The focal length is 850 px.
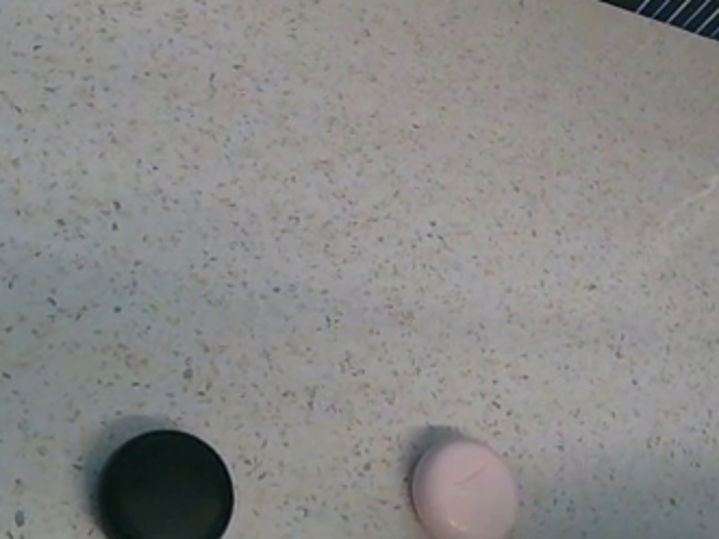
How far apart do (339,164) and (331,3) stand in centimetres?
12.9

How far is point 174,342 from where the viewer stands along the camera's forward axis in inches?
13.86

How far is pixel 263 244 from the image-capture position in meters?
0.40

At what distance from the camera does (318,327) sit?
390 mm

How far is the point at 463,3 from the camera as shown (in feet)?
1.95

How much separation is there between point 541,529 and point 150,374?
0.19 metres

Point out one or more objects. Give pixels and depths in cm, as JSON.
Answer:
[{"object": "tabletop", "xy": [114, 153], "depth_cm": 38.9}]

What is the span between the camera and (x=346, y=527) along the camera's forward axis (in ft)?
1.13

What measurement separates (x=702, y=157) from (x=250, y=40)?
362 mm

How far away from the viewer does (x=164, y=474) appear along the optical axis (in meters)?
0.30

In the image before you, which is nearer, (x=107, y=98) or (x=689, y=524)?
(x=107, y=98)

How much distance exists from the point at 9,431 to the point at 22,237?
8.3cm

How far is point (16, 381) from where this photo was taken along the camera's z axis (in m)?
0.31

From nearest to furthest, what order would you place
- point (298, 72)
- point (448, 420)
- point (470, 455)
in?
point (470, 455) < point (448, 420) < point (298, 72)

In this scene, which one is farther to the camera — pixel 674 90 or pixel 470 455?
pixel 674 90

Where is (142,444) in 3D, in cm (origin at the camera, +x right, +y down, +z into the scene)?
(-7.8, 6.3, 30.4)

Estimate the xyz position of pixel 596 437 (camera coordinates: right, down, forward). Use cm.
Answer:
(12.2, 8.7, 43.3)

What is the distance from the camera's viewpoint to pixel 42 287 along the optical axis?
338mm
